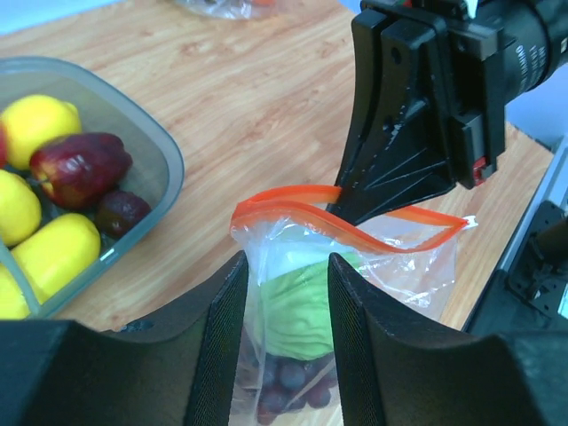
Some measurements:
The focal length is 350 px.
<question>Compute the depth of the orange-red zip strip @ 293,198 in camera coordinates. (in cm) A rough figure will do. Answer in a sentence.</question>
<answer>The orange-red zip strip @ 293,198 appears at a camera distance of 19cm.</answer>
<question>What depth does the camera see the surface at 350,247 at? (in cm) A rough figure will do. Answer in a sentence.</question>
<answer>The surface at 350,247 appears at a camera distance of 19cm.</answer>
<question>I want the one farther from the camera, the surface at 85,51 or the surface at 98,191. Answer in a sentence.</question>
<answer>From the camera's viewpoint, the farther of the surface at 85,51 and the surface at 98,191 is the surface at 85,51.</answer>
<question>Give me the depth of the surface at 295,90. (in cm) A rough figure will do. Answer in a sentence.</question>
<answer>Looking through the camera, the surface at 295,90 is about 55cm away.</answer>
